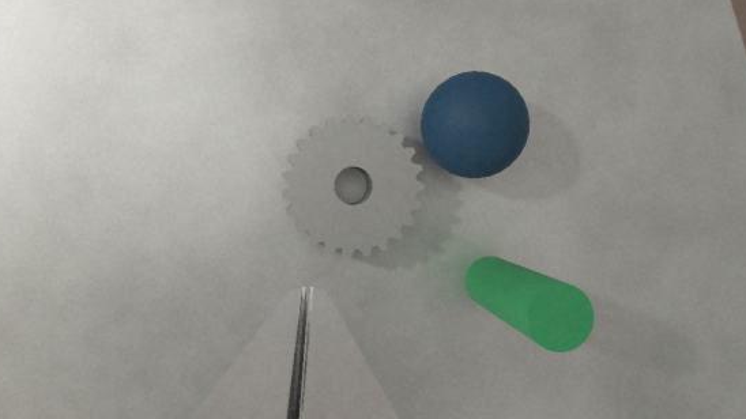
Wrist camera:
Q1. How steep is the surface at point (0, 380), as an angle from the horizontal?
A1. 0 deg

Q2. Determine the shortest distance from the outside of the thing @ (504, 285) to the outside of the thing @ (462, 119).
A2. 1.3 in

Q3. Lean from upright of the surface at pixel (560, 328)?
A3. 90 deg

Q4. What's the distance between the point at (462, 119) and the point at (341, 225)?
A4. 2.3 in

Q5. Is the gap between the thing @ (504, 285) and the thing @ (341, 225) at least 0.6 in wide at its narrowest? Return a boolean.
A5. True

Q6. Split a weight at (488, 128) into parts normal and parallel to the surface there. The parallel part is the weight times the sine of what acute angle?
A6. 8 deg

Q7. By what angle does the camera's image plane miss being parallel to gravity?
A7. 83 deg

